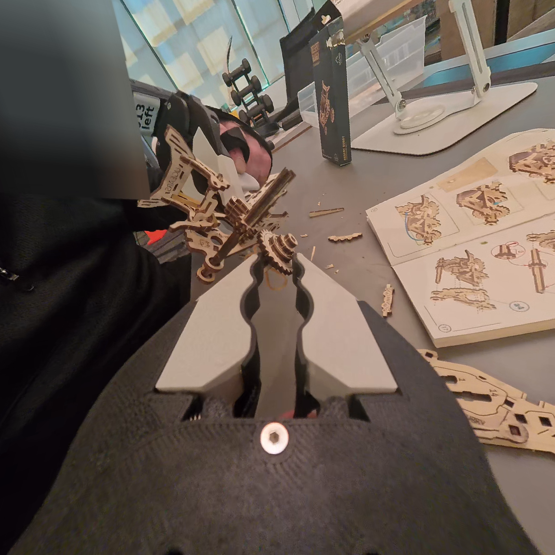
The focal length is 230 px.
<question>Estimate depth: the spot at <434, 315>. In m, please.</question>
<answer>I'd estimate 0.154 m.</answer>
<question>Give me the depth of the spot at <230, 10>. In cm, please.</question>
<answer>The spot at <230, 10> sits about 384.5 cm away.</answer>
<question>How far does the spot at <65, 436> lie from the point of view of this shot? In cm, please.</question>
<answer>It's roughly 23.1 cm from the lens.</answer>
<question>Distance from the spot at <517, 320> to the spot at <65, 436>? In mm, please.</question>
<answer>Close to 383 mm.</answer>
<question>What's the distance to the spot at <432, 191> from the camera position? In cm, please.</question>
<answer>It's about 23.2 cm away.</answer>
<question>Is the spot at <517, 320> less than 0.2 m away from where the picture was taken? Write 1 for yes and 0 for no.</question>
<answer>1</answer>
